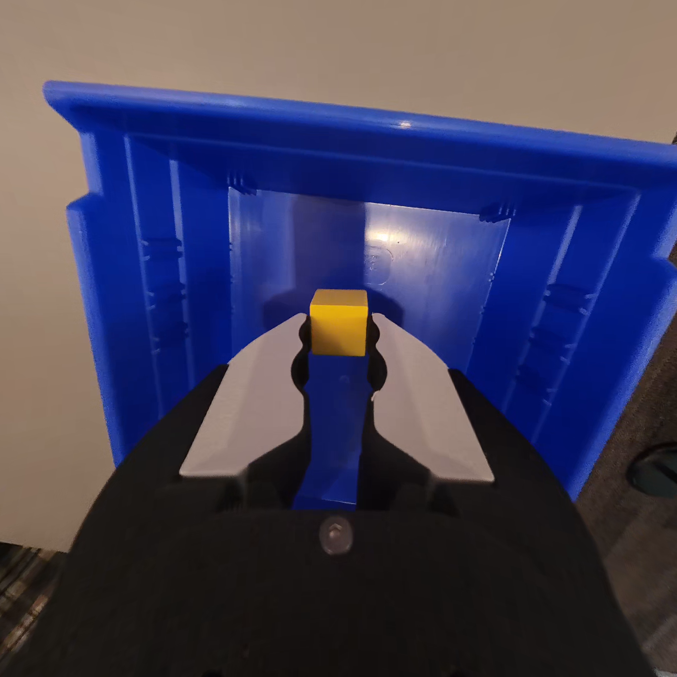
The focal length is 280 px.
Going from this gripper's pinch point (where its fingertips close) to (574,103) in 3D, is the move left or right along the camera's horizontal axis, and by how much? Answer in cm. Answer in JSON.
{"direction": "right", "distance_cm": 13.3}

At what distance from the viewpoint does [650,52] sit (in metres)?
0.151

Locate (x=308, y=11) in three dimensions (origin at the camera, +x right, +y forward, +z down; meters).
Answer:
(-0.016, 0.155, -0.178)

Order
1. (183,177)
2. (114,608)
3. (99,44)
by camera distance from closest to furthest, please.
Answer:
(114,608) → (183,177) → (99,44)

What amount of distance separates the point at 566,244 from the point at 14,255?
0.362m

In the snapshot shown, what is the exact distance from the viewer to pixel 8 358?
0.800 ft

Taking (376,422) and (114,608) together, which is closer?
(114,608)

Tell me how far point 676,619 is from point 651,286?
239.4cm

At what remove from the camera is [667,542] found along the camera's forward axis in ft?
3.960

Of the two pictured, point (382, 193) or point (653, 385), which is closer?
point (382, 193)

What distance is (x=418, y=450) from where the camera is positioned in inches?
2.67

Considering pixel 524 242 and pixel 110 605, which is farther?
pixel 524 242

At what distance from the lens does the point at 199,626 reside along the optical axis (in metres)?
0.039

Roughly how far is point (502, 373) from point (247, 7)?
0.256 metres

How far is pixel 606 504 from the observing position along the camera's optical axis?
1165 millimetres

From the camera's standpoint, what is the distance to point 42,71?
0.564 ft

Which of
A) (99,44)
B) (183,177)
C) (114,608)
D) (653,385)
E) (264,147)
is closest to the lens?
(114,608)

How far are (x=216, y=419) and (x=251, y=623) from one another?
0.144ft

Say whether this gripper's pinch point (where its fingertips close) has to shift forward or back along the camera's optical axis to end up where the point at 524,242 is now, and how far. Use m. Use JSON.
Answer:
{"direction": "forward", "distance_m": 0.023}

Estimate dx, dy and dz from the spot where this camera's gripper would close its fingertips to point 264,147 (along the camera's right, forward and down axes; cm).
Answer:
(-2.9, -3.1, -6.6)

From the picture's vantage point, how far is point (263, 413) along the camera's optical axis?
77mm

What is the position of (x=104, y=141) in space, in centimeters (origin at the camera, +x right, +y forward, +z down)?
(-8.6, 10.4, -7.2)

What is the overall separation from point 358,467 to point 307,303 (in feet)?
0.511

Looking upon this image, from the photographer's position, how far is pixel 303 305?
0.685ft

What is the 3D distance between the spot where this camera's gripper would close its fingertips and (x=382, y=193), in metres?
0.076

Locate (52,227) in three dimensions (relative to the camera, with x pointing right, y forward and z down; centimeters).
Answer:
(-20.6, 20.4, -8.0)

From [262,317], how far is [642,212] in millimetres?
204
